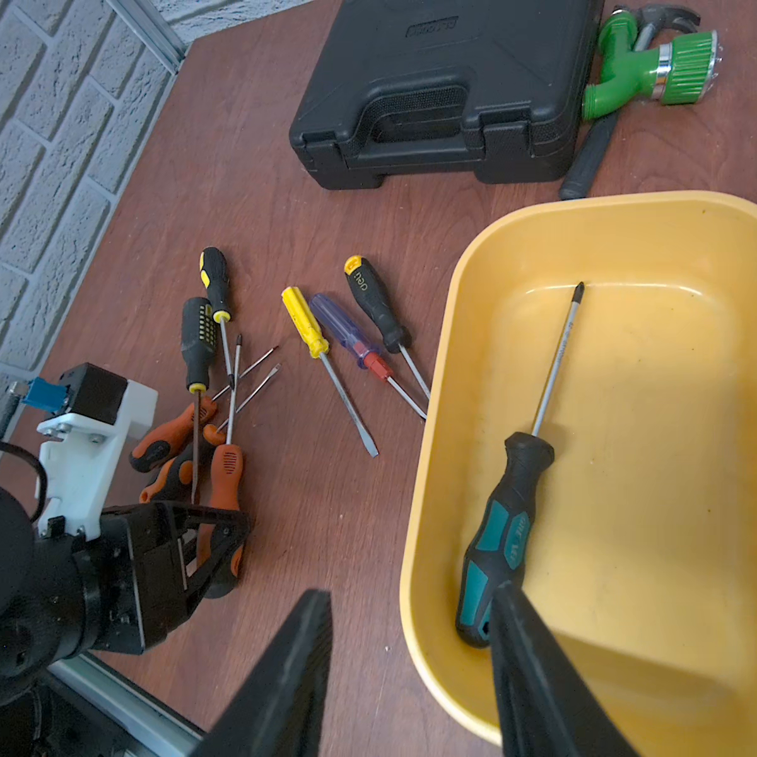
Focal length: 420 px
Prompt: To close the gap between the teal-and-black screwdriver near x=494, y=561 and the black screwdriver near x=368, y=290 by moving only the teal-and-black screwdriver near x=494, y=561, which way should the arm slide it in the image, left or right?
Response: left

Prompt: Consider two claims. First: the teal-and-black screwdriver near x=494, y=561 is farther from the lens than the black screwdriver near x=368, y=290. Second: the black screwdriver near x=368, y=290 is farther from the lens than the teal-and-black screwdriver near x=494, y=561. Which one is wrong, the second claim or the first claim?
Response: the first claim

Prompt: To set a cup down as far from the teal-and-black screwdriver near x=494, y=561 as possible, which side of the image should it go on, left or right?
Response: left

